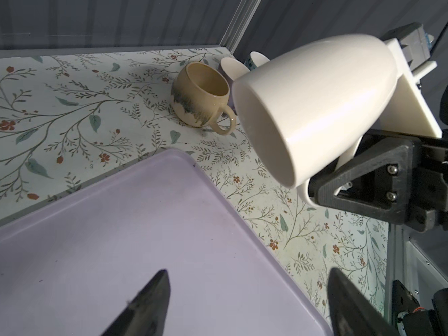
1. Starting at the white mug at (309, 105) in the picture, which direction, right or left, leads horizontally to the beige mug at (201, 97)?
left
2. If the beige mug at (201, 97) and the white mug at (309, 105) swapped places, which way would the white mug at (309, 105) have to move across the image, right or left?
left
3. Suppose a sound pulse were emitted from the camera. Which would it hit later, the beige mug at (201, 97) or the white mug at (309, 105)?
the beige mug
